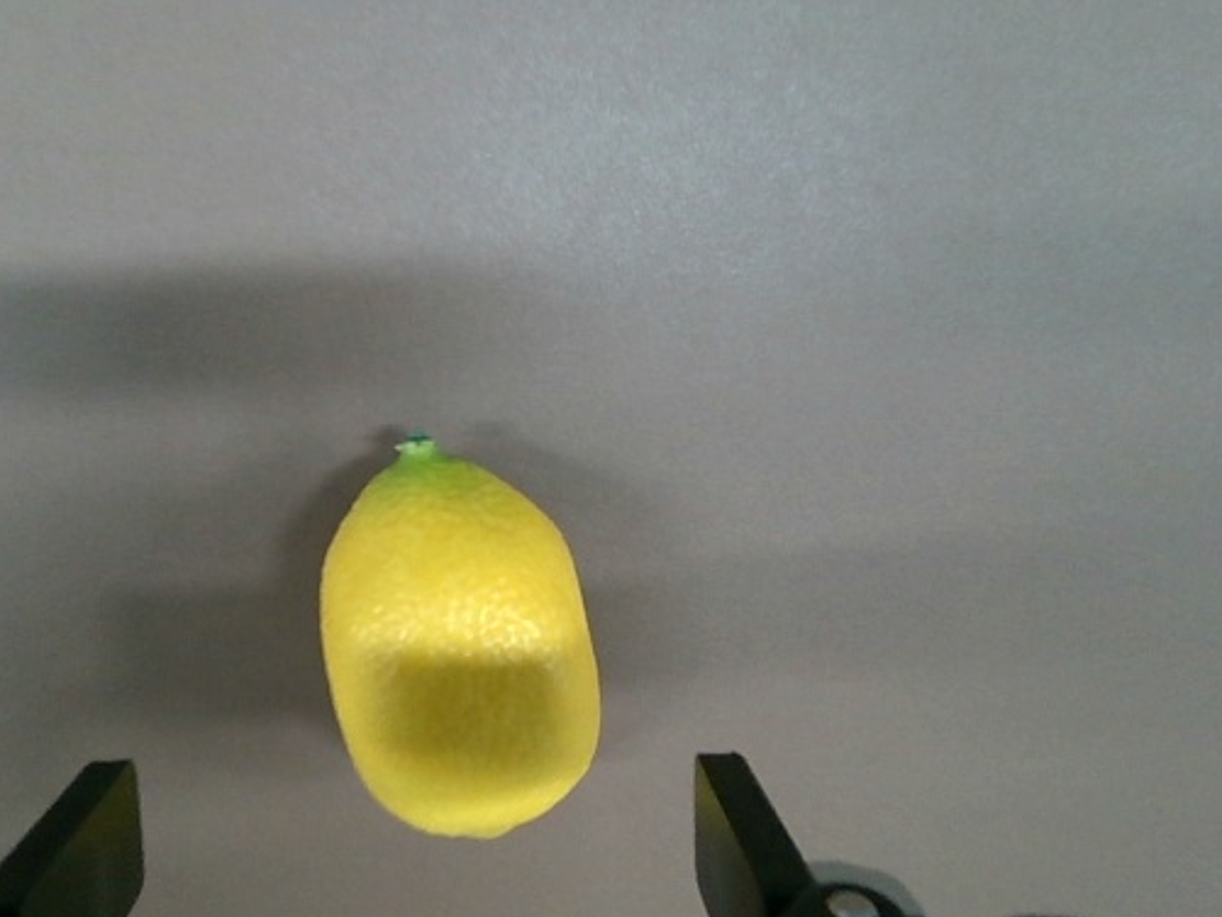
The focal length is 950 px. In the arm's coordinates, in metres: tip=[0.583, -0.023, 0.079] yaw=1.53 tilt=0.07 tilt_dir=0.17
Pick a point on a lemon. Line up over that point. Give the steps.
Lemon: pixel (457, 645)
Spot straight below the gripper: (424, 699)
Offset right in the image ~ 0.007 m
Offset up in the image ~ 0.010 m
Image right, in the arm's axes = (cos(yaw), sin(yaw)) = (cos(1.53), sin(1.53)) = (0.041, 0.999)
Image up, in the arm's axes = (-sin(yaw), cos(yaw)) = (-0.999, 0.041)
Move = offset right * image right + offset up * image up = 0.007 * (0.041, 0.999) + 0.010 * (-0.999, 0.041) = (-0.010, 0.007) m
New position = tip + move = (0.583, -0.023) + (-0.010, 0.007) = (0.573, -0.016) m
Length of the move = sqrt((-0.010)**2 + 0.007**2) = 0.012 m
Lined up before moving (within 0.02 m)? 0.012 < 0.02, so yes
